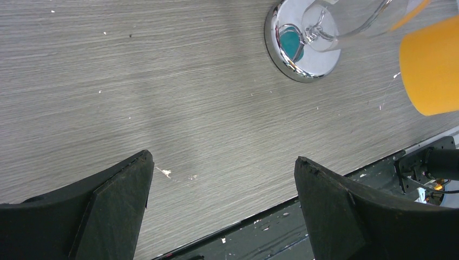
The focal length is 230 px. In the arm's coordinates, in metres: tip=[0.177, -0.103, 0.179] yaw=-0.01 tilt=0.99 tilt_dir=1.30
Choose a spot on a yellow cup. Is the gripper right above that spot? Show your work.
Yellow cup: at (429, 45)
Spot straight below the gripper: (178, 152)
Offset right in the picture ≈ 0.168 m
Offset up in the picture ≈ 0.090 m
Picture right, in the arm's axes = (cos(yaw), sin(yaw)) = (cos(-0.01), sin(-0.01)) = (1.000, -0.010)
Picture up, in the arm's axes = (-sin(yaw), cos(yaw)) = (0.010, 1.000)
Move = offset right × picture right + offset up × picture up = 0.168 × (1.000, -0.010) + 0.090 × (0.010, 1.000) = (0.169, 0.088) m
New position = tip + move = (0.177, -0.103) + (0.169, 0.088) = (0.346, -0.015) m
Distance to move = √(0.169² + 0.088²) = 0.191 m
Lined up (within 0.02 m)? 0.191 ≥ 0.02, so no
